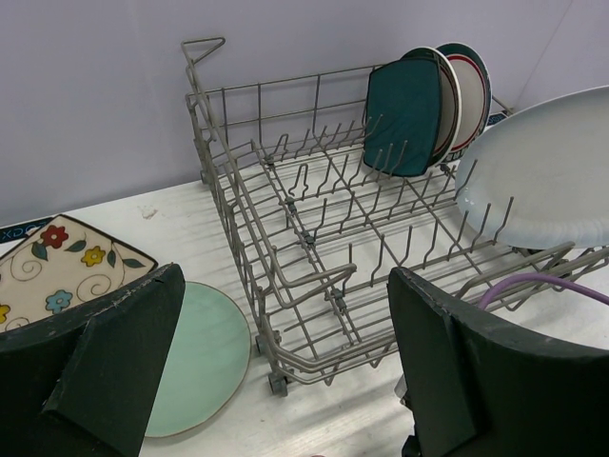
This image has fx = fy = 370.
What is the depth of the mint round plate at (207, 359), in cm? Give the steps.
True size ≈ 17.2 cm
Opposite edges: (188, 429), (224, 295)
Size in pixels = √((224 − 188)² + (429 − 295)²) = 139 px
Depth = focal length × true size ÷ size in pixels = 370 × 17.2 ÷ 139 = 45.8 cm
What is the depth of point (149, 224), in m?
0.62
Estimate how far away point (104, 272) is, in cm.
54.7
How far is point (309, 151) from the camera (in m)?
0.73
